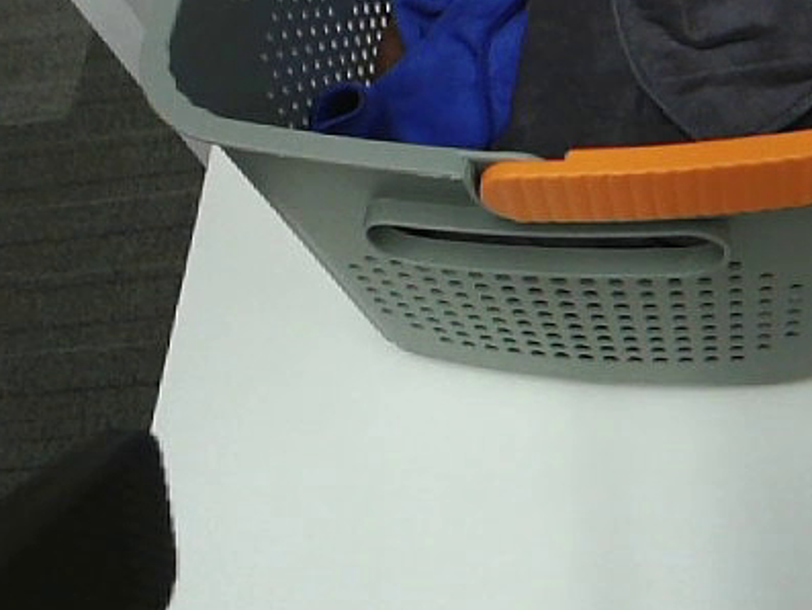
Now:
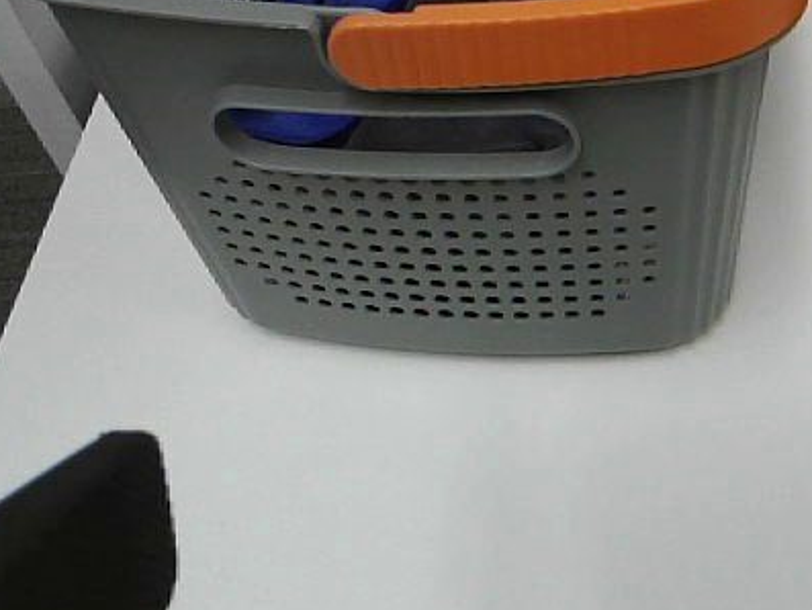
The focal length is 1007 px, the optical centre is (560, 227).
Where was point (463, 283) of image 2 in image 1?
[604, 337]
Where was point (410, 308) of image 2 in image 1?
[551, 351]
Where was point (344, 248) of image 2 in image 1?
[488, 310]
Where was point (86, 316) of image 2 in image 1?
[242, 333]
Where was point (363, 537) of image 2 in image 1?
[519, 568]
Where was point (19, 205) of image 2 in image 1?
[136, 100]
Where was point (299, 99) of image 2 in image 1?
[449, 219]
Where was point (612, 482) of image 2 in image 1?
[754, 518]
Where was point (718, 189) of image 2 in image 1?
out of view
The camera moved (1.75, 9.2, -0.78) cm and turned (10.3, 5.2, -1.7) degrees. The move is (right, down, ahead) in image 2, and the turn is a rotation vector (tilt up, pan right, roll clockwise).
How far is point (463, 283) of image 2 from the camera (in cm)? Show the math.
Same point in image 1: (604, 337)
Lens distortion: small
With the camera's turn undone = (604, 337) rotated by (-10.3, -5.2, 1.7) degrees = (506, 526)
Disparity in y = 526 − 283 = 243 px
Pixels from centre = 526 − 227 = 299 px
Depth = (focal length × move down − pixels from centre × move ahead) ÷ disparity = (1007 × 9.2 − 299 × (-0.78)) ÷ 243 = (9264.4 − (-233.22)) ÷ 243 = 9497.62 ÷ 243 = 39.1 cm
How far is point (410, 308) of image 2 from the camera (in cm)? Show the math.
Same point in image 1: (551, 351)
Lens distortion: small
With the camera's turn undone = (551, 351) rotated by (-10.3, -5.2, 1.7) degrees = (450, 541)
Disparity in y = 541 − 308 = 233 px
Pixels from centre = 541 − 227 = 314 px
Depth = (focal length × move down − pixels from centre × move ahead) ÷ disparity = (1007 × 9.2 − 314 × (-0.78)) ÷ 233 = (9264.4 − (-244.92)) ÷ 233 = 9509.32 ÷ 233 = 40.8 cm
